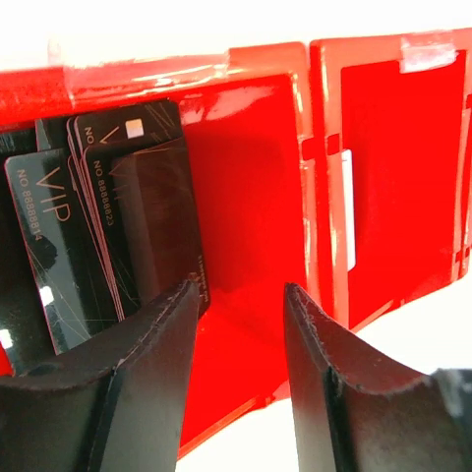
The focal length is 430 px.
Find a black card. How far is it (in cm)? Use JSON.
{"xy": [77, 300], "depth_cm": 16.7}
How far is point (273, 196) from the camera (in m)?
0.166
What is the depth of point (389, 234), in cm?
28.9
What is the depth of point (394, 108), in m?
0.252
